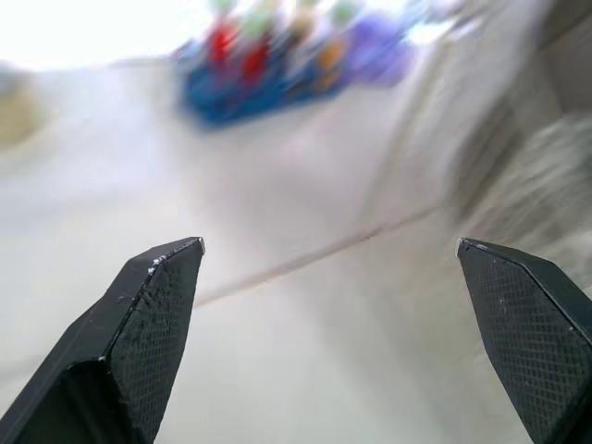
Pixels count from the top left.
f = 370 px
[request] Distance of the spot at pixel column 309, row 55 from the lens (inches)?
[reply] 18.0
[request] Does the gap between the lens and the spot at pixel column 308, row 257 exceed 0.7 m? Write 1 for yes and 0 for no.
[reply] 0
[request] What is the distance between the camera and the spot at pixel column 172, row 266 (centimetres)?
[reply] 8.0
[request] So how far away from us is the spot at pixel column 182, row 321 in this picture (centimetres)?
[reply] 8.5
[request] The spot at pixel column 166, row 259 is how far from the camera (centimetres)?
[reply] 7.8
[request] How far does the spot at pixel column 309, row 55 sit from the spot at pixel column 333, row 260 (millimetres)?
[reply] 280
